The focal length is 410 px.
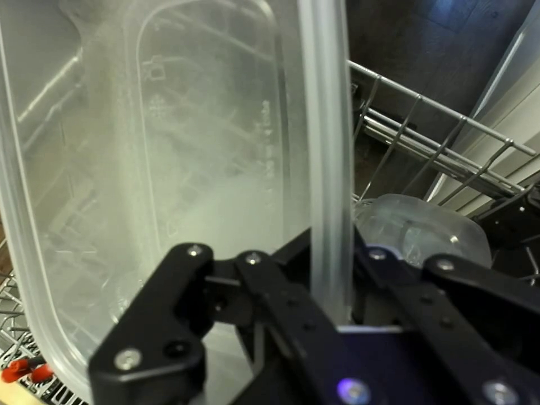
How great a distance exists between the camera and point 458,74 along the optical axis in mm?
1194

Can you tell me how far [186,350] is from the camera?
89 millimetres

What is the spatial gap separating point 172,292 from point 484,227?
17.21 inches

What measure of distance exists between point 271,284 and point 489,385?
5.6 cm

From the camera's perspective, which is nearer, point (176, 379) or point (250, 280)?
point (176, 379)

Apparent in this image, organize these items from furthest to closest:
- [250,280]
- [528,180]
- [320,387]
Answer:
[528,180], [250,280], [320,387]

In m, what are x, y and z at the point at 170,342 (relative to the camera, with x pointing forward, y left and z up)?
(0.089, 0.022, -0.031)

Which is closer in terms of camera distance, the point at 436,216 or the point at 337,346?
the point at 337,346

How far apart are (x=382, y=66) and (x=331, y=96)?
1.189 m

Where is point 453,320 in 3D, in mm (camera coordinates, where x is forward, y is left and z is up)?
(92, -40, -26)

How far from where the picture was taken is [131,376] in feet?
0.260

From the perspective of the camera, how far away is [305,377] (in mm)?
75

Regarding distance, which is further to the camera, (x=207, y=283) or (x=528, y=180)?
(x=528, y=180)

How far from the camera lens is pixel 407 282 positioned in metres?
0.111

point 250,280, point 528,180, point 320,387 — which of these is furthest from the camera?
point 528,180

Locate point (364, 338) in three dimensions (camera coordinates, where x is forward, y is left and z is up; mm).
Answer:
(86, -19, -28)

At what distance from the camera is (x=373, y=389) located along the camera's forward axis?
0.070 m

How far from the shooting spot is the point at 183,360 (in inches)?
3.39

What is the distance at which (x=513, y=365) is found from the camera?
0.264 ft

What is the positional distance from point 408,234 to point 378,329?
39.7 cm

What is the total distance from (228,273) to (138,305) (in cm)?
3.0

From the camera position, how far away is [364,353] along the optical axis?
0.255ft
